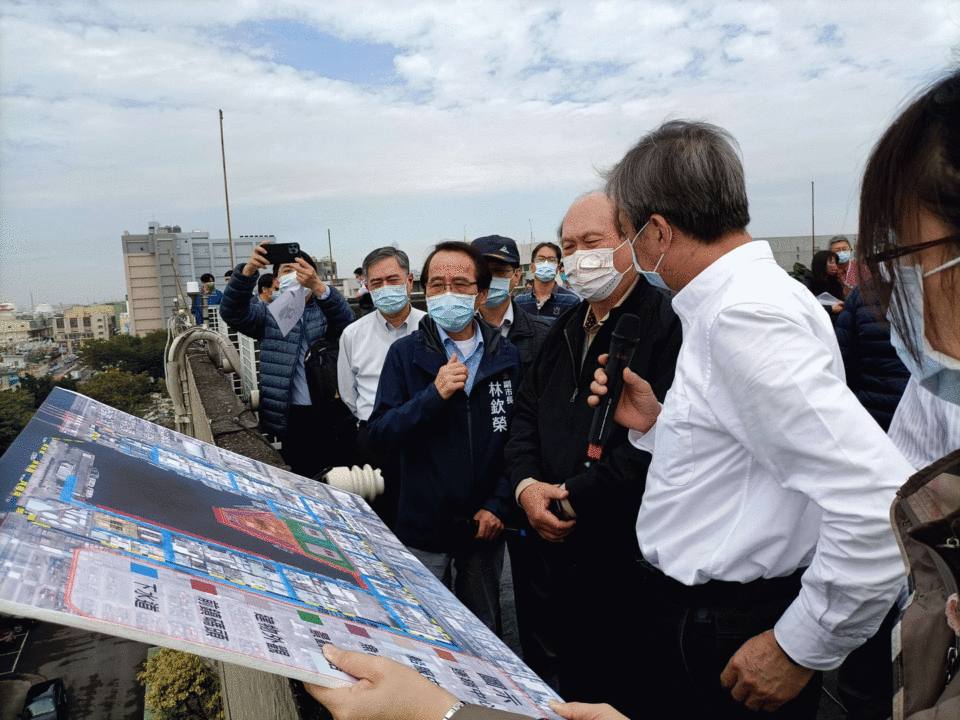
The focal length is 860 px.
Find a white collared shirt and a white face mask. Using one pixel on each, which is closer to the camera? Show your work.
White collared shirt: pixel (772, 460), depth: about 108.6 cm
White face mask: pixel (597, 270), depth: about 169.9 cm
Comparison: 108.6 < 169.9
Closer to the camera: white collared shirt
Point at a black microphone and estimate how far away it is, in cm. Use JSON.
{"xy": [613, 381], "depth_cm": 151.6}
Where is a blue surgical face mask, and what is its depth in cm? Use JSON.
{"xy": [654, 273], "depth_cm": 138.6}
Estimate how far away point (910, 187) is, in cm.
86.9
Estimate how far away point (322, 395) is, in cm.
272.9
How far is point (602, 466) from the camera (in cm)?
151.4
